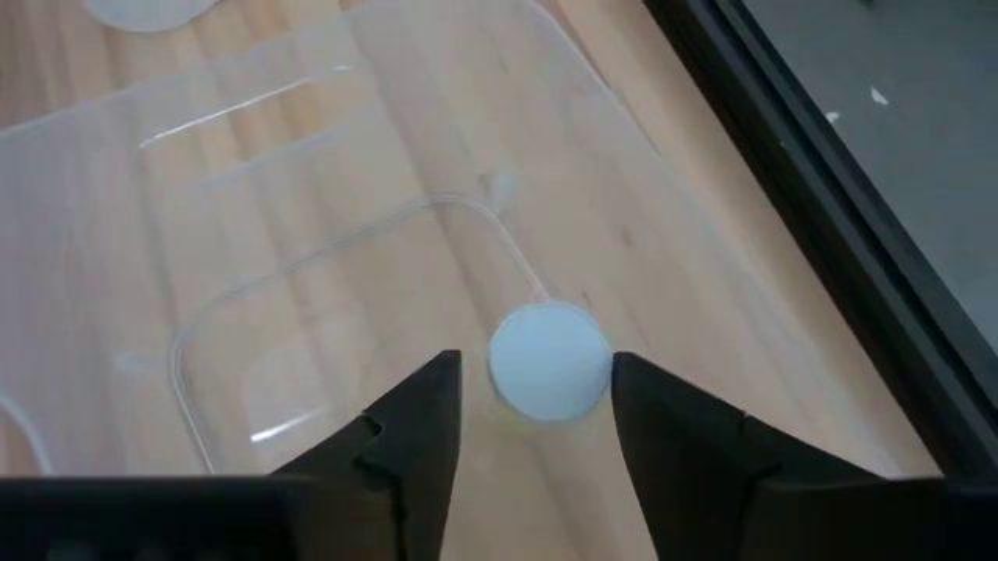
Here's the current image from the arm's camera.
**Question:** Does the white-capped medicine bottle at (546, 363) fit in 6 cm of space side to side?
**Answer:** Yes

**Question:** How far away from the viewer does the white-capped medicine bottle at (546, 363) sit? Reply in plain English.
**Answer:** About 10.6 cm.

